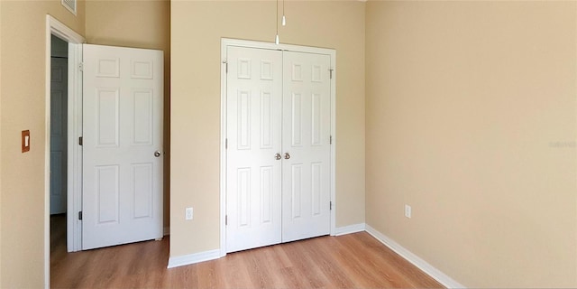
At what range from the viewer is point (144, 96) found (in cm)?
280

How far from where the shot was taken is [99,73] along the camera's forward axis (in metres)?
2.65

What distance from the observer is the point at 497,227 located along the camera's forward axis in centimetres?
180

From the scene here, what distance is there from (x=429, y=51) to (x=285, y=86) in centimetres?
135

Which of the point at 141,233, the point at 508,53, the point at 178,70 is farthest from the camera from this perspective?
the point at 141,233

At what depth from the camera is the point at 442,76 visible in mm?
2188

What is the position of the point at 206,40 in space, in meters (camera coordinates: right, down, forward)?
(-0.76, -0.96, 2.49)

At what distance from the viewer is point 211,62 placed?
252cm

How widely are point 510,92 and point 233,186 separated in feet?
7.47

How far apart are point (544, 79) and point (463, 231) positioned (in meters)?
1.15

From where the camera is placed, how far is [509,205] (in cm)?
173

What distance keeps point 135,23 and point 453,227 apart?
11.7 ft

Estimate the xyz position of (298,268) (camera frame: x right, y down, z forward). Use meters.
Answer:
(0.09, 1.10, 2.40)

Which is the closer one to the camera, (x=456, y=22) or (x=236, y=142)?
(x=456, y=22)

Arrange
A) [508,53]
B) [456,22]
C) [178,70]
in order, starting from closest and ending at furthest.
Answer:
[508,53] → [456,22] → [178,70]

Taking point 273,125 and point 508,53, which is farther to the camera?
point 273,125

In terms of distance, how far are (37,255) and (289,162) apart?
2.08 meters

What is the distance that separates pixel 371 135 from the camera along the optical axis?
3066 millimetres

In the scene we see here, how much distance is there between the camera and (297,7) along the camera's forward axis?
2809 millimetres

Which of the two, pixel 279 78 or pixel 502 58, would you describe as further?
pixel 279 78

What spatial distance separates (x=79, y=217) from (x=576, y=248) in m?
3.79

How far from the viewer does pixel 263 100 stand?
8.97 ft

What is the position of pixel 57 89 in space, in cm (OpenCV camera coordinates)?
(-307, -72, 360)
